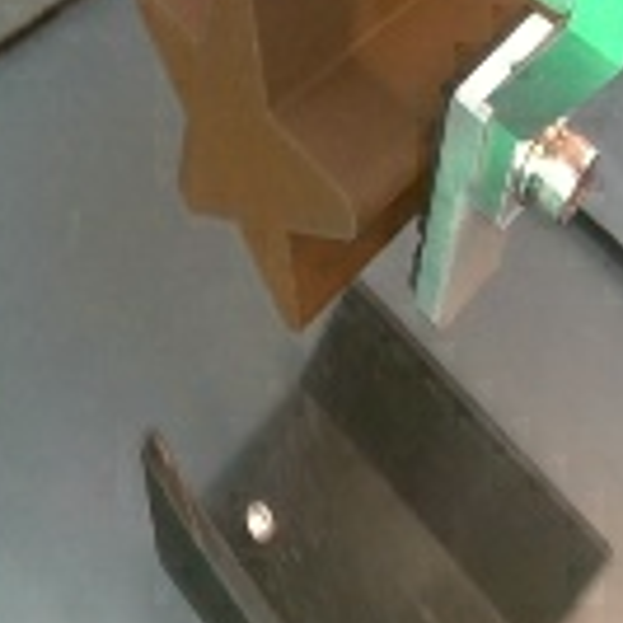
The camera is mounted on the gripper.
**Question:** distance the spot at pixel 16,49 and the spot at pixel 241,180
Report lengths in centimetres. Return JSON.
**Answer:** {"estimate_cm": 28.9}

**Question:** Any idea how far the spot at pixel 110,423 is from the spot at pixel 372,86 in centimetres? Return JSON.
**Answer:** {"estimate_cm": 20.6}

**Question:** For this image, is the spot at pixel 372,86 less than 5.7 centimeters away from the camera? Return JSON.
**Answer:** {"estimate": false}

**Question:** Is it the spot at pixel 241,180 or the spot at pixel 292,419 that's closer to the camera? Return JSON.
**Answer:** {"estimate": "spot at pixel 241,180"}

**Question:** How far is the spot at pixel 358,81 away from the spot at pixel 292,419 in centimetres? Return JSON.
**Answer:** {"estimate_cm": 18.6}

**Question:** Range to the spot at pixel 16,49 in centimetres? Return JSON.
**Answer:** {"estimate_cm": 37.1}

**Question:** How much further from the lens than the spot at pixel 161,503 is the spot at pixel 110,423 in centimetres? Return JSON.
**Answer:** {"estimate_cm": 7.0}

